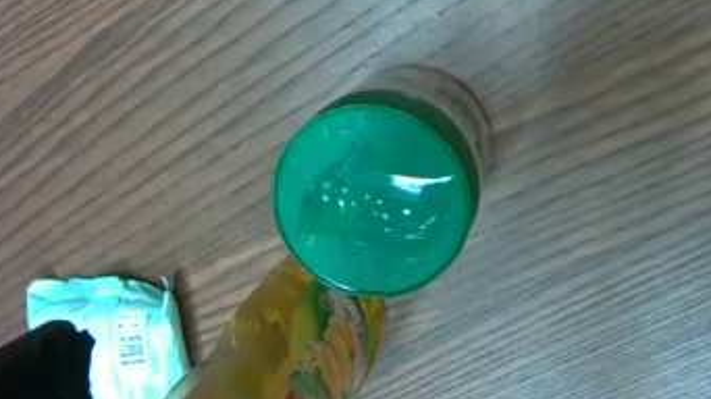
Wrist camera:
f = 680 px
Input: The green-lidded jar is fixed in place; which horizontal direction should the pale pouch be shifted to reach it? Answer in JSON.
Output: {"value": "right"}
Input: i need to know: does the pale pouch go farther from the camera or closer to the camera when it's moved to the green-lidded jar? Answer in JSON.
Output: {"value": "closer"}
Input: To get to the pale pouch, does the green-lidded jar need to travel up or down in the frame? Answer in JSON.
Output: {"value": "down"}
